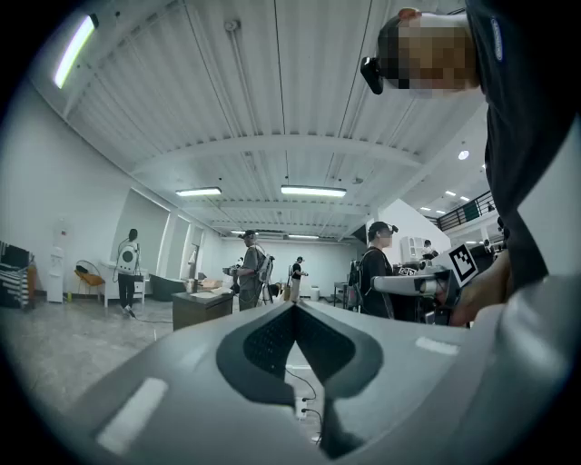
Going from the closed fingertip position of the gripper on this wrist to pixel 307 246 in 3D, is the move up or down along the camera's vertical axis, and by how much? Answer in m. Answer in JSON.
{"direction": "down", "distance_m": 0.405}

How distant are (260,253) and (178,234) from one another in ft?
12.749

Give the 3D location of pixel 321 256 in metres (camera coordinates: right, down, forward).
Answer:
(1.175, 0.875, 5.564)

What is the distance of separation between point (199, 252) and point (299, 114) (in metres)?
5.523

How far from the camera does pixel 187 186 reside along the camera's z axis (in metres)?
2.778

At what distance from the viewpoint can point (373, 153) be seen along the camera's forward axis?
155.5 cm

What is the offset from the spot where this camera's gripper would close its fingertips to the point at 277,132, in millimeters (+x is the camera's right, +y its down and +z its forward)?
(-224, -1443, 1461)

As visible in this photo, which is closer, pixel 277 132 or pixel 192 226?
pixel 277 132

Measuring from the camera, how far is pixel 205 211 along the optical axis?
164.48 inches

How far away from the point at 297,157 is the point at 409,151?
1792mm

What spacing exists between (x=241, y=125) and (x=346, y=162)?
1.658 meters

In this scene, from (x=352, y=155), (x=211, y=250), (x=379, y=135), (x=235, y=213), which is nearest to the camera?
(x=379, y=135)

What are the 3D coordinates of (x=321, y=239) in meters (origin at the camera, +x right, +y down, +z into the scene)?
(1.184, 0.159, 5.630)

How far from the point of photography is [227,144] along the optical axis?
1.610 meters

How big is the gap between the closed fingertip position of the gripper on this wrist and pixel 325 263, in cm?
568.5

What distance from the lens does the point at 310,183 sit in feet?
8.838

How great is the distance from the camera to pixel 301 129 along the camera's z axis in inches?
59.82

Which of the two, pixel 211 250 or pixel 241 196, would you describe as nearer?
pixel 241 196

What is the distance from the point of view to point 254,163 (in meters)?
2.161

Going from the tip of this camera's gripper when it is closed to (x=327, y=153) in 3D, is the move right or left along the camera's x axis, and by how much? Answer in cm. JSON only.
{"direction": "right", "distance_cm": 50.8}

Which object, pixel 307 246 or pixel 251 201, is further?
pixel 307 246

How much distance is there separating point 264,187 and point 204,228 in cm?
369.8

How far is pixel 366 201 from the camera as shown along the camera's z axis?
3.150 meters

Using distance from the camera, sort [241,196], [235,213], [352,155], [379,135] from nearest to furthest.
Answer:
[379,135] < [352,155] < [241,196] < [235,213]

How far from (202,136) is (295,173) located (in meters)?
1.666

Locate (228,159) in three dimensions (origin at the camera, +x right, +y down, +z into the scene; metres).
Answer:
(-1.126, -1.320, 2.055)

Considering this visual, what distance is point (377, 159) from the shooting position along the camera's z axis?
1.824 m
